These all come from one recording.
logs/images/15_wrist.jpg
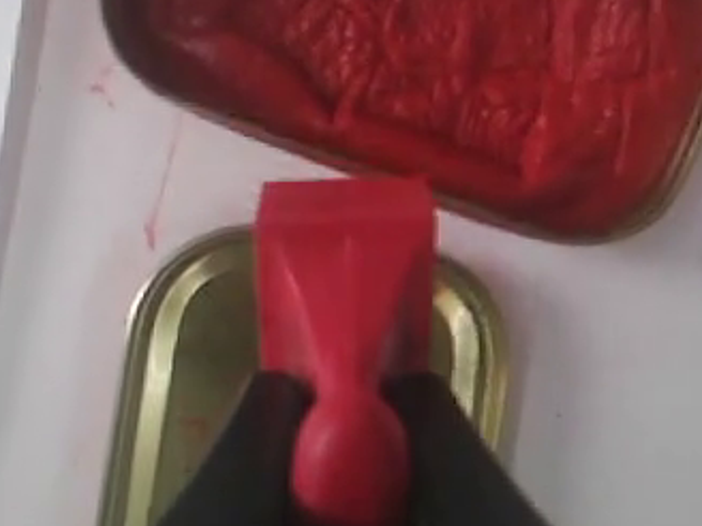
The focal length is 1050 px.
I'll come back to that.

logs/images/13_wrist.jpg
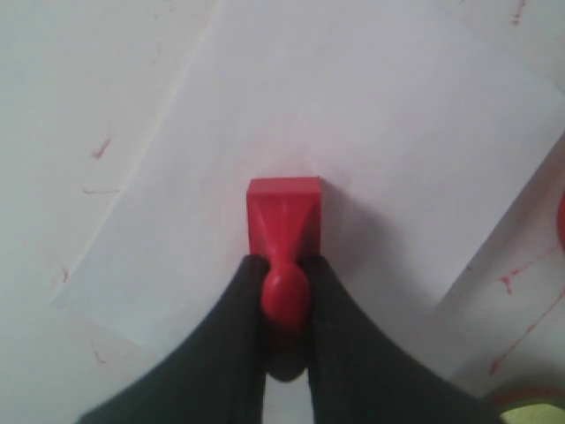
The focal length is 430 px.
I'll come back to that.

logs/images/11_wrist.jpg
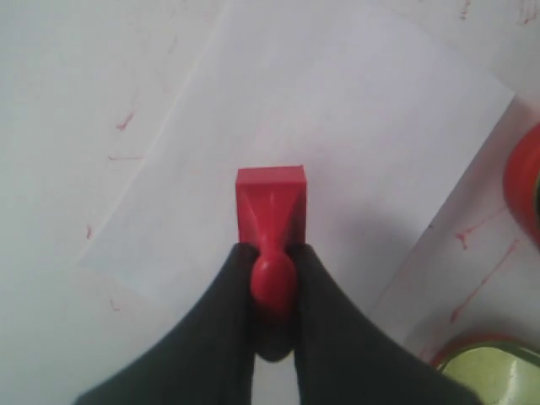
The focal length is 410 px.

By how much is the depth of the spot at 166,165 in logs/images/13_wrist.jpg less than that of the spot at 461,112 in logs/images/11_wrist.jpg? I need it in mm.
22 mm.
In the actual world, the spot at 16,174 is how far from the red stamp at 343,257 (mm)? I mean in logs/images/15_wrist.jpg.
142 mm.
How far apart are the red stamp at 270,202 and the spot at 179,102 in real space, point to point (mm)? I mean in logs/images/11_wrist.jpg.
63 mm.
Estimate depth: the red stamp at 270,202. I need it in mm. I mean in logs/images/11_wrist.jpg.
112 mm.
